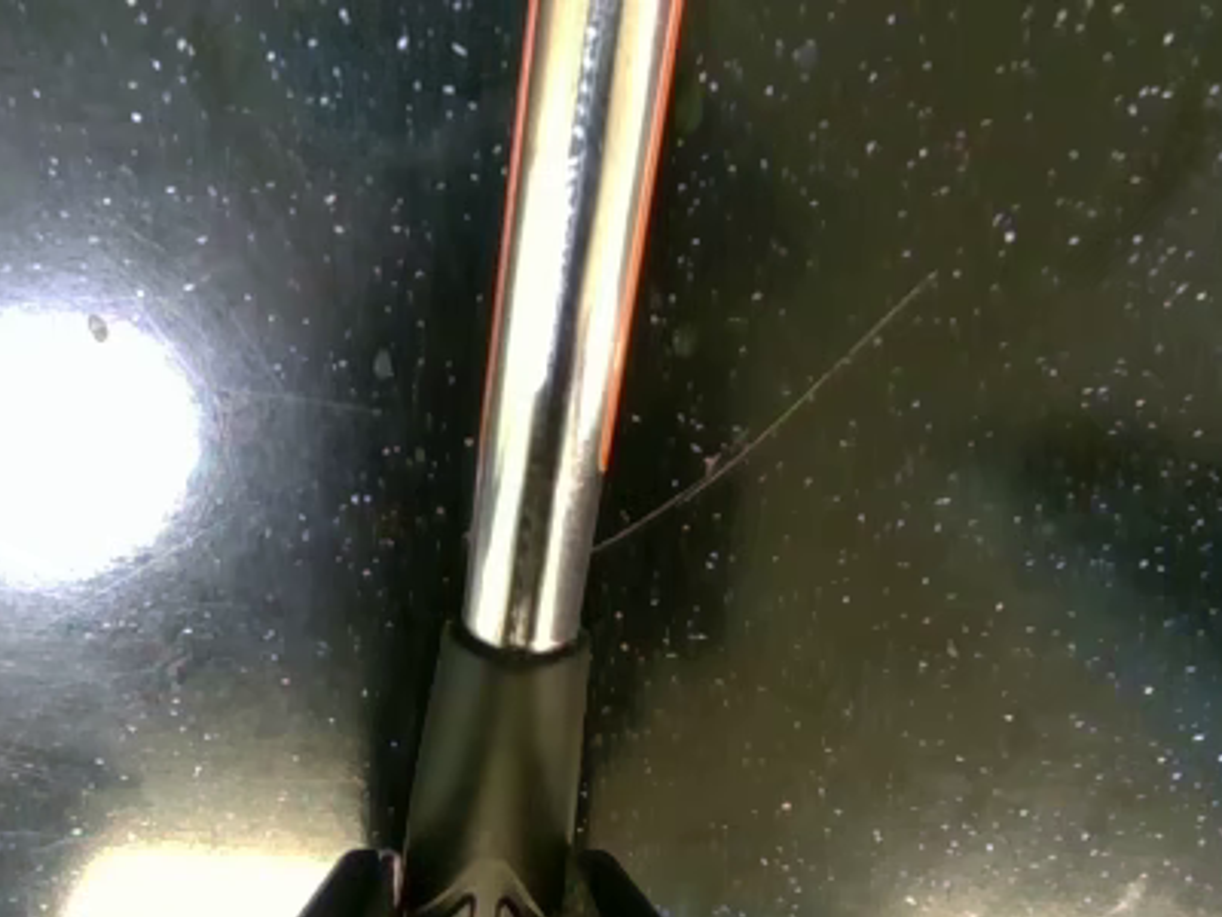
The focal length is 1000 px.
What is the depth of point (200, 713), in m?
0.098
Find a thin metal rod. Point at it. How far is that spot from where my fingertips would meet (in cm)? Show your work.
Where the fingertips would meet: pixel (476, 867), depth ≈ 9.9 cm
Thin metal rod: pixel (612, 117), depth ≈ 7.2 cm
Ahead = object depth − fingertip depth = 7.2 − 9.9 = -2.7 cm
Right of the fingertips ≈ 1.0 cm
Down from the fingertips ≈ -6.2 cm
Total distance = √(ahead² + right² + down²) = √((-2.7)² + 1.0² + (-6.2)²) = 6.8 cm
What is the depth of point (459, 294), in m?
0.083
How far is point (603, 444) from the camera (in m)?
0.082
